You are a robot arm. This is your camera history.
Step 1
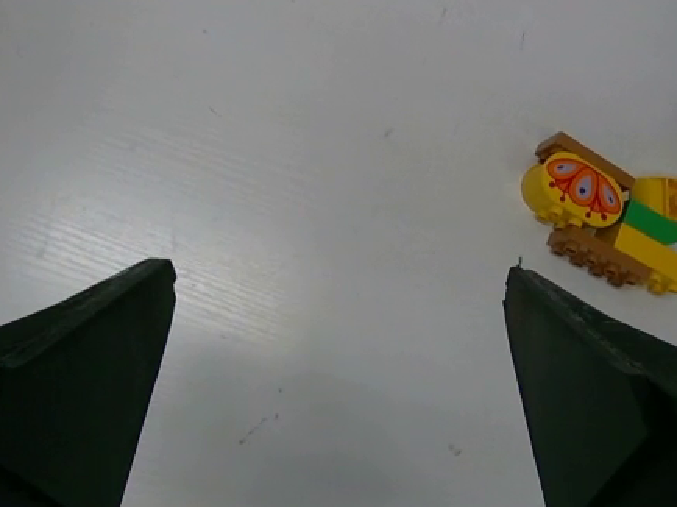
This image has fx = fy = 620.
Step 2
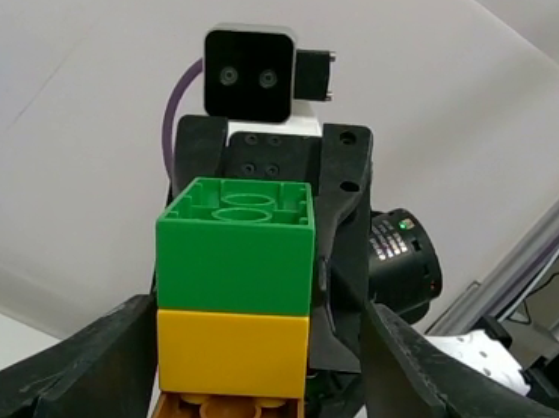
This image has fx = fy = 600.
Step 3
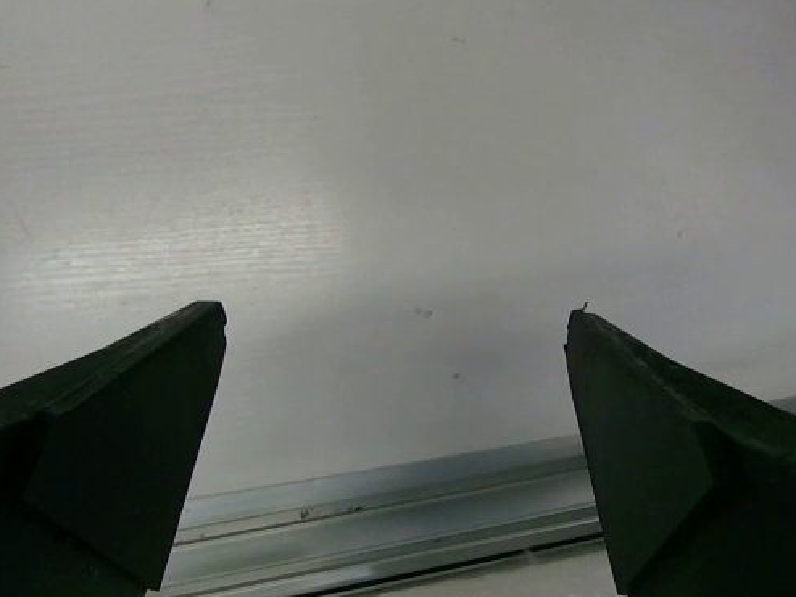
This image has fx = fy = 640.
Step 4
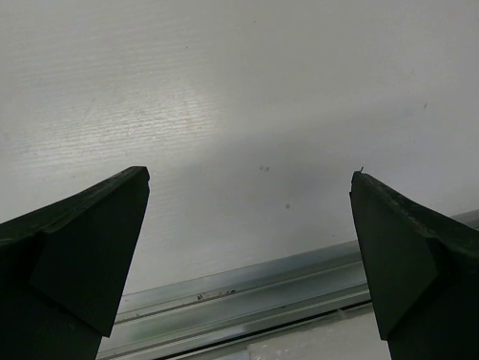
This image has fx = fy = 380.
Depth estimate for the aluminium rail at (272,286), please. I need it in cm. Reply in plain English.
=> Roughly 33.7 centimetres from the viewpoint.
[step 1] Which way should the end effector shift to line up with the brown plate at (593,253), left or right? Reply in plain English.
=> My answer: right.
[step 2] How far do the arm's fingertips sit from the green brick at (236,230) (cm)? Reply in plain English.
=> Roughly 3.6 centimetres.
